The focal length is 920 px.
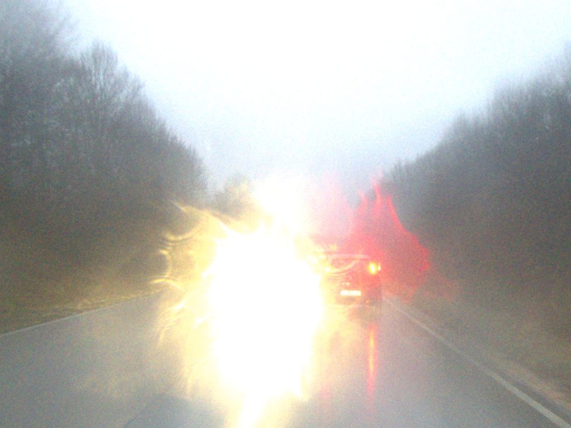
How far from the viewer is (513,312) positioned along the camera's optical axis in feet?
82.7

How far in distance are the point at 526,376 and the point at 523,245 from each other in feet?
79.5

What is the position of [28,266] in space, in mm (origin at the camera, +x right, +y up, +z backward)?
(-9166, -1793, -33393)

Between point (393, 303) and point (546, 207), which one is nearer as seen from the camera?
point (393, 303)

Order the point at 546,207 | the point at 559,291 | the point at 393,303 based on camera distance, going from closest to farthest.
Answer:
the point at 393,303, the point at 559,291, the point at 546,207

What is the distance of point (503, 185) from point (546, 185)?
235 centimetres

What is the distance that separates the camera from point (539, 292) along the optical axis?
3297 centimetres

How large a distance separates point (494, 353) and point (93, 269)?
27049 mm

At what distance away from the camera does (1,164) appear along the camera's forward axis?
37.6 meters

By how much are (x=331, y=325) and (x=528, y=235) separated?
15.2 meters

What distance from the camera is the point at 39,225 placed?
33179 millimetres

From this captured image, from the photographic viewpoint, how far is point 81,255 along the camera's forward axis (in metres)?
39.3

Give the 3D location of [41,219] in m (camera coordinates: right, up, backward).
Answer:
(-9.27, -0.21, -35.73)

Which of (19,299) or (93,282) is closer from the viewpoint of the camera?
(19,299)

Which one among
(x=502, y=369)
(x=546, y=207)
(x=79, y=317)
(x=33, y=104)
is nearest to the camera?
(x=502, y=369)

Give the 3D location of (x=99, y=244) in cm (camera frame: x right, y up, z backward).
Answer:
(-858, -137, -4312)

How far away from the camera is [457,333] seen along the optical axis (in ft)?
59.8

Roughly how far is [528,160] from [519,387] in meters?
26.4

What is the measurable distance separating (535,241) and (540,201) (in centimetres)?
192

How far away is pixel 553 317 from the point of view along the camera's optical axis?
27.6 m

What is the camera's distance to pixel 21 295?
89.1 feet

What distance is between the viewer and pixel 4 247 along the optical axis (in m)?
31.6

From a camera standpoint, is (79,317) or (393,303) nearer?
(79,317)
